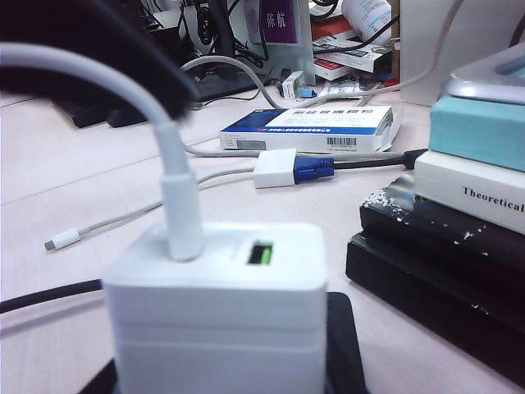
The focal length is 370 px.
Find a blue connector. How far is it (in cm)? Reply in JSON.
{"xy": [307, 167], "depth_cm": 35.1}
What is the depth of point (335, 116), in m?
0.438
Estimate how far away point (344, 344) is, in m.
0.149
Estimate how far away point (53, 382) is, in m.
0.192
